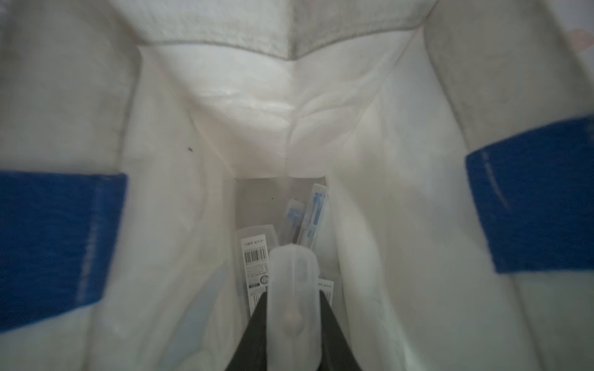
Prompt: Tell me how far into the scene the point at (467,77) sits, measured from the camera.
a: 34 mm
b: 74 mm
c: 16 mm
d: 162 mm
Response: b

Prompt: Tell me how far into the scene the point at (468,212) sits, measured from the camera.
a: 79 mm
b: 42 mm
c: 22 mm
Response: a

Prompt: Tell me how far into the scene the point at (317,40) sits, measured from the camera.
a: 172 mm
b: 81 mm
Response: b

Prompt: Tell me how far into the scene the point at (494,132) sits, measured from the camera.
a: 114 mm
b: 25 mm
c: 42 mm
d: 69 mm
Response: d

Prompt: Tell me how far into the scene the point at (267,312) sits, measured from the camera.
a: 76 mm
b: 146 mm
Response: a

Prompt: Tell me how far into the scene the point at (153,25) sits, measured from the camera.
a: 37 mm
b: 19 mm
c: 72 mm
d: 139 mm
Response: c

